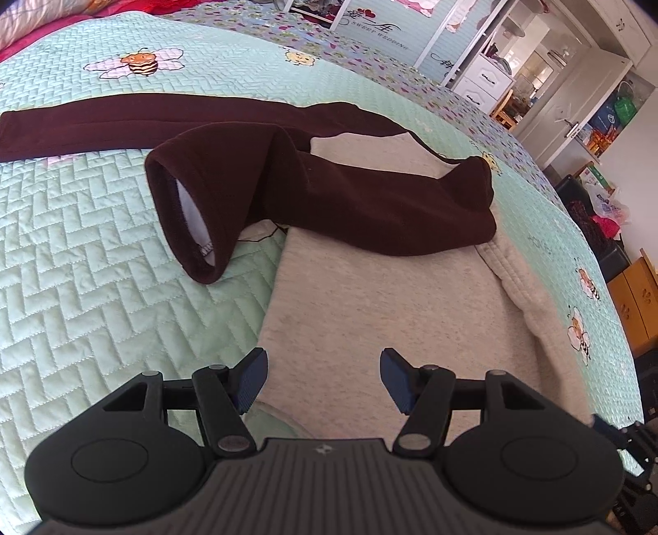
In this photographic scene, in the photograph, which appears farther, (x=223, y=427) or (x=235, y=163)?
(x=235, y=163)

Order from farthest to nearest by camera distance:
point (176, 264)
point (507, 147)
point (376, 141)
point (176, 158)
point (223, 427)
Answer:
point (507, 147) → point (376, 141) → point (176, 264) → point (176, 158) → point (223, 427)

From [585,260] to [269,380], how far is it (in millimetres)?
1055

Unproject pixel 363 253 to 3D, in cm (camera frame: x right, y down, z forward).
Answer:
(3.6, -2.4, 27.2)

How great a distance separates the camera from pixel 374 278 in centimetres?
26.2

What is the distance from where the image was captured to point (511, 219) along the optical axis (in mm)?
534

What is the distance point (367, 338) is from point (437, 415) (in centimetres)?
15.7

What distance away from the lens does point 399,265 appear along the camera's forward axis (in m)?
0.286

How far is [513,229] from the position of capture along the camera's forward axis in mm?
511

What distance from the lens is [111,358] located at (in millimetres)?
147

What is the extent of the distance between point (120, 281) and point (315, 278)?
0.145m

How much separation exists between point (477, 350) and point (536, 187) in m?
0.986

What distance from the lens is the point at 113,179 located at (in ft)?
0.721

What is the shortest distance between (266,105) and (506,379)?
1.377ft

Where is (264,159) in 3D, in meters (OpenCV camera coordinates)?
(-0.040, -0.082, 0.192)

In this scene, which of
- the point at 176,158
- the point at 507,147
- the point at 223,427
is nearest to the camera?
the point at 223,427

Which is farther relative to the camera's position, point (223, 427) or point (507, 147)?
point (507, 147)

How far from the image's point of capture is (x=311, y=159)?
0.274 m

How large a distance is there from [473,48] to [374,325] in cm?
252.9

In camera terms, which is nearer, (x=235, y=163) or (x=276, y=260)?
(x=235, y=163)

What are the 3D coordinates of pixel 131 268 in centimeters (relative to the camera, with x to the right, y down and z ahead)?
(-13.7, -0.8, 18.8)

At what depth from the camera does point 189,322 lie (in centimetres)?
18.5

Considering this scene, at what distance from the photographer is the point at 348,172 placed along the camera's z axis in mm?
313
